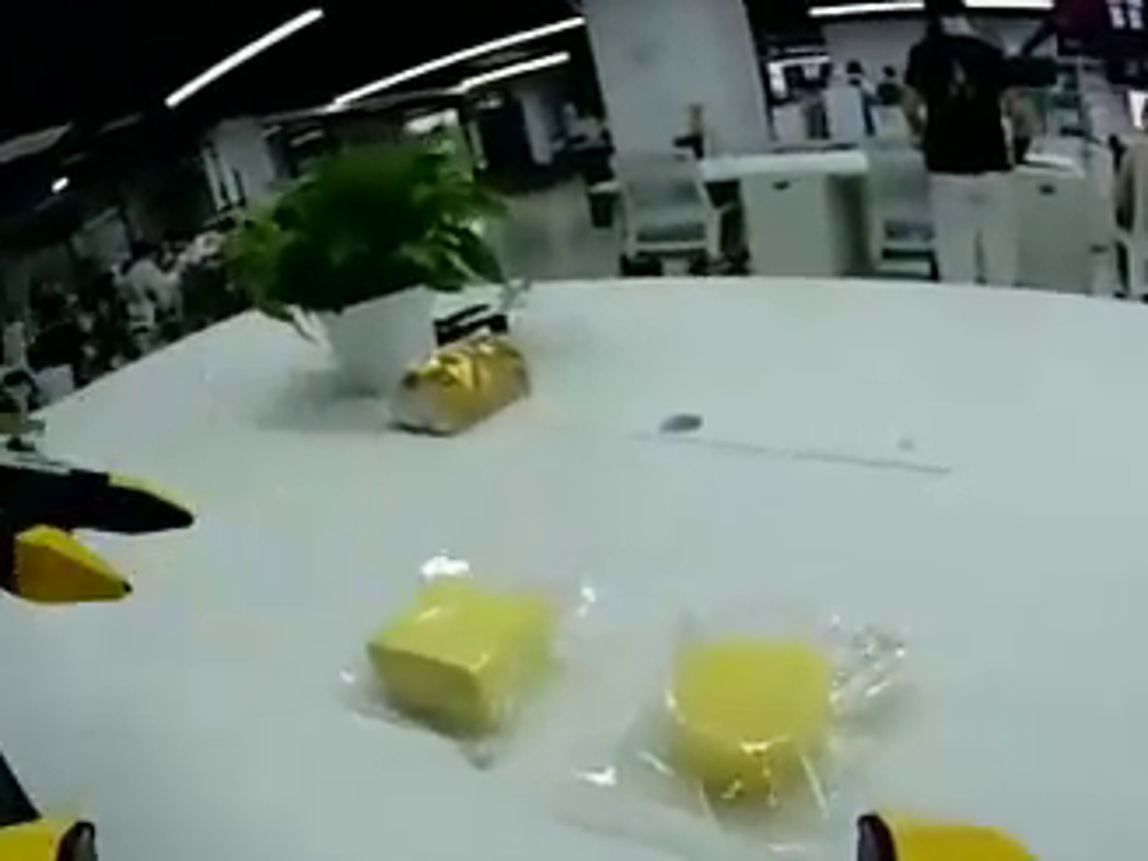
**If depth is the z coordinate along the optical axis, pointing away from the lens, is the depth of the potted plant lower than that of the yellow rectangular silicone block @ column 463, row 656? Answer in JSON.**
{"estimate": "no"}

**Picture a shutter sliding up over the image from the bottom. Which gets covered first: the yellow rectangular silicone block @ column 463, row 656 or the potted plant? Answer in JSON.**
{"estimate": "the yellow rectangular silicone block"}

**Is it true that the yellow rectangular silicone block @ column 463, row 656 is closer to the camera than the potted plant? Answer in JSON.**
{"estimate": "yes"}

